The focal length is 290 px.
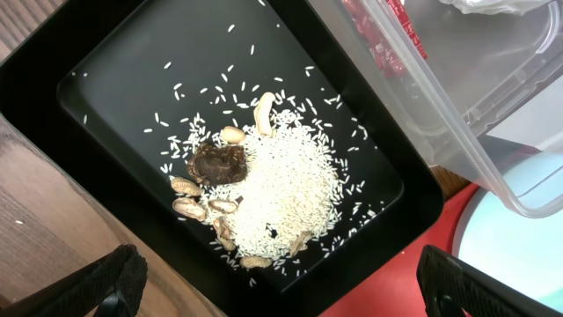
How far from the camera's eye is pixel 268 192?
23.3 centimetres

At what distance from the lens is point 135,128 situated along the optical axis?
8.51 inches

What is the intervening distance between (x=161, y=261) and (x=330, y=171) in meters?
0.164

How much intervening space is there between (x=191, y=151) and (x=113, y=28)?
101 millimetres

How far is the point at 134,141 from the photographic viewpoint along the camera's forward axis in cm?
21.8

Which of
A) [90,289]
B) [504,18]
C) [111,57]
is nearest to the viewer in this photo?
[90,289]

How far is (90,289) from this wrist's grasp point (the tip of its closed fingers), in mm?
53

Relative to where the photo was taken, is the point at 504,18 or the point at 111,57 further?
the point at 504,18

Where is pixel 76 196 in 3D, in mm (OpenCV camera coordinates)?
(-164, 30, 227)

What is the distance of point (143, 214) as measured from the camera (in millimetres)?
212

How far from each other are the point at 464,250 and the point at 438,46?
0.185 metres

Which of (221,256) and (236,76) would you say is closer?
(236,76)

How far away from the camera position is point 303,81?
220 millimetres

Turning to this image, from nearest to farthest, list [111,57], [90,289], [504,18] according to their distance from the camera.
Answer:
[90,289] → [111,57] → [504,18]

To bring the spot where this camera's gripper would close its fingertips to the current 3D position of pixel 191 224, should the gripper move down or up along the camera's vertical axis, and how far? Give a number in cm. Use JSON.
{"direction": "down", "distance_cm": 2.1}

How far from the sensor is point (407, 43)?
121 millimetres

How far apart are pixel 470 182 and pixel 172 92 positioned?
0.879 ft

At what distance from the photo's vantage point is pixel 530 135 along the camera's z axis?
19.1 cm

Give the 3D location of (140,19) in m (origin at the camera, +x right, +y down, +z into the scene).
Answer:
(-0.100, -0.099, 0.200)

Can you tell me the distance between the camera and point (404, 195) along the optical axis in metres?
0.249

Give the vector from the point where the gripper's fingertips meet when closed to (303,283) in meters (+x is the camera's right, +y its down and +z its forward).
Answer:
(0.021, 0.077, 0.161)

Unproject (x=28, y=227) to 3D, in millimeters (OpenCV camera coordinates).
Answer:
(-205, 55, 229)

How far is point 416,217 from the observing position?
22.8 centimetres

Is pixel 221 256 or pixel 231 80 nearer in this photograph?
pixel 231 80

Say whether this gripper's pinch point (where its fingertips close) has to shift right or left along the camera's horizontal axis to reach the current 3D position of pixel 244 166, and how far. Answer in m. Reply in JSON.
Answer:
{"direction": "left", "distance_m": 0.027}

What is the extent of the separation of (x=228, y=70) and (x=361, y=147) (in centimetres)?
12.3

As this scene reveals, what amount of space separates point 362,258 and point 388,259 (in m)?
0.023
